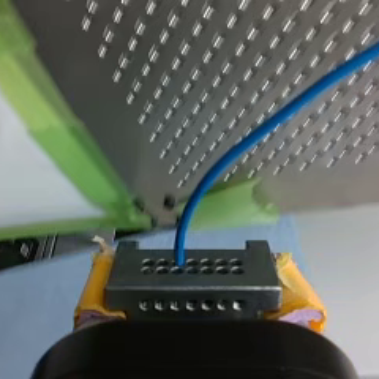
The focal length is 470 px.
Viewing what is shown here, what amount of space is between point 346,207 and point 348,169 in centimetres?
5.4

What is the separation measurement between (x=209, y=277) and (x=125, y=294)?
0.065ft

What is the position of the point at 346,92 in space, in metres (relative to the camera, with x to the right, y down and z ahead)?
(0.099, -0.061, 0.305)

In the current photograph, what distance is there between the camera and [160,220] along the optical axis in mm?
443

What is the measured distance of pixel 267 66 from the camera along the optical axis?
0.956 feet

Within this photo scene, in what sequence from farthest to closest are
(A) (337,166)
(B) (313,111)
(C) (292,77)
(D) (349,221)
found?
(D) (349,221) > (A) (337,166) > (B) (313,111) > (C) (292,77)

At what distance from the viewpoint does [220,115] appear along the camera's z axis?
332 millimetres

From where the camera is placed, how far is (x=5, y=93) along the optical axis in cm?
32.4

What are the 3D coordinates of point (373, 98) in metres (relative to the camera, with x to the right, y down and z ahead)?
(0.117, -0.058, 0.307)

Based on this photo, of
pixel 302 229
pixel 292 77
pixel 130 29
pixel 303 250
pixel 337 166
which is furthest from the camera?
pixel 303 250

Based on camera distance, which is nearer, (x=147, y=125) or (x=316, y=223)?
(x=147, y=125)

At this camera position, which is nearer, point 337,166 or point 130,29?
point 130,29

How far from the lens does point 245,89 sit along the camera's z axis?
0.307 meters

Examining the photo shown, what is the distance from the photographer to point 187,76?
0.301 m

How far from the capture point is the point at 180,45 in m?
0.282

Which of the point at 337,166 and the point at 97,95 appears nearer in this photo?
the point at 97,95

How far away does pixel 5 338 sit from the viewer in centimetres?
54.1

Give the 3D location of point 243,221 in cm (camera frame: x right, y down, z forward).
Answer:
(4.8, 2.8, 41.6)

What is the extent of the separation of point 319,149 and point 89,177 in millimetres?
186

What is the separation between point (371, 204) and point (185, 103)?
193 mm

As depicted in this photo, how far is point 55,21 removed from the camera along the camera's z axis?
27.5cm

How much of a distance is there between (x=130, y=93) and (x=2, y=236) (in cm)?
26.6
